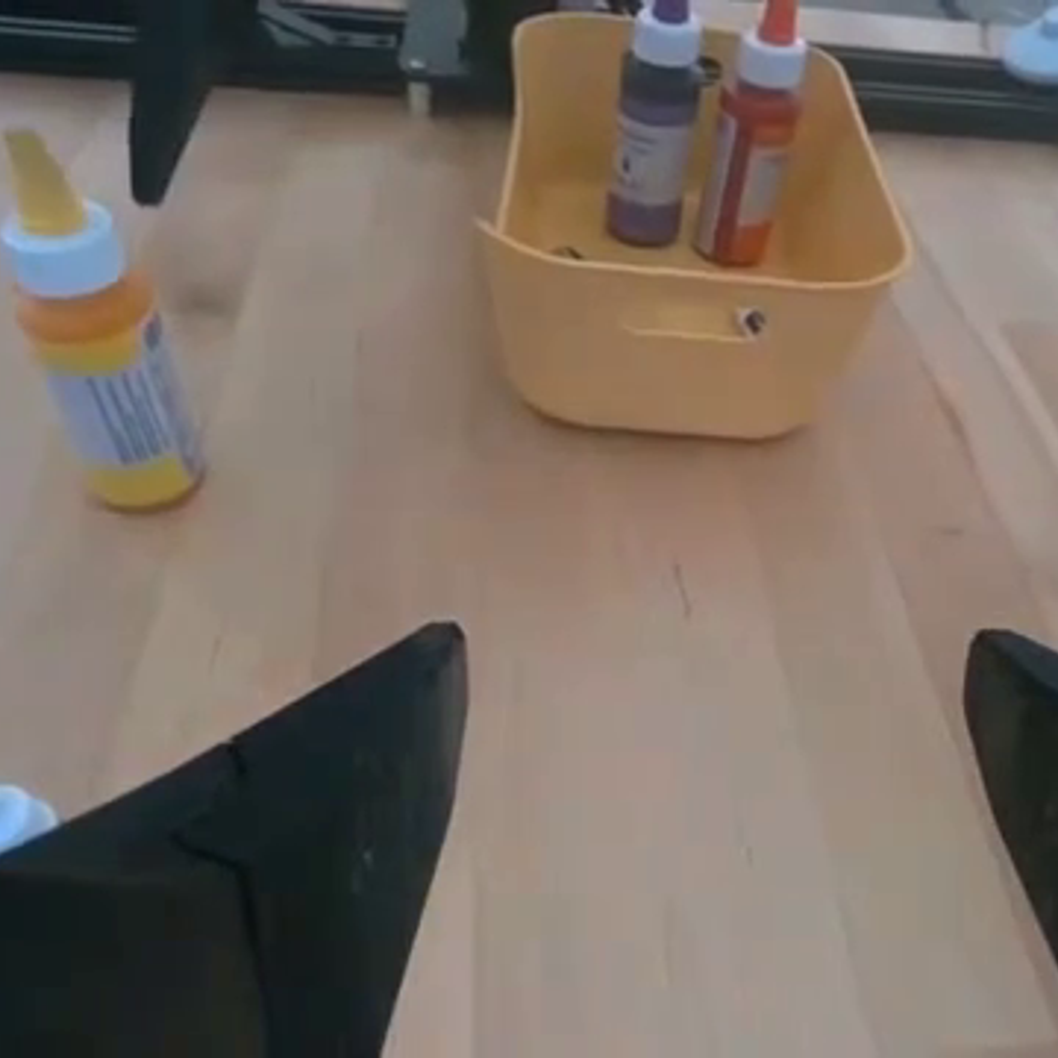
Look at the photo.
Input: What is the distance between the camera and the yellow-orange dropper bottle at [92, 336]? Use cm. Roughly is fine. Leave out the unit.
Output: 26
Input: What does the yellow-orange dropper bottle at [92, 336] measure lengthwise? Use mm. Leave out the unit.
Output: 108
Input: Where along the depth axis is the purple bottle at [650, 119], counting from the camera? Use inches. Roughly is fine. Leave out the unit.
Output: 15
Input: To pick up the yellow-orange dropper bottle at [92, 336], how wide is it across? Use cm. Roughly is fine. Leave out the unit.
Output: 3
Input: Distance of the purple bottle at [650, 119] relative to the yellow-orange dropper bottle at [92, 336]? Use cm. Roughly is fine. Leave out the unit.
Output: 22
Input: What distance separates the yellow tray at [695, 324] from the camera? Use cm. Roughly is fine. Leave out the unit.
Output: 30
